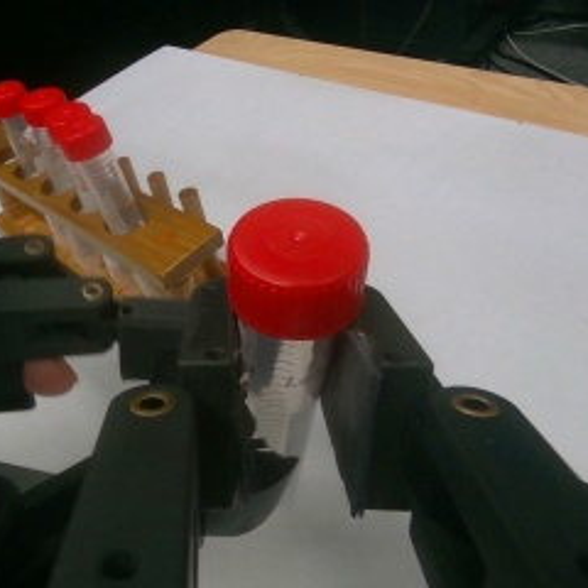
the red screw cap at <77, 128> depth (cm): 21.2
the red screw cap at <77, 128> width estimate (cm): 1.8
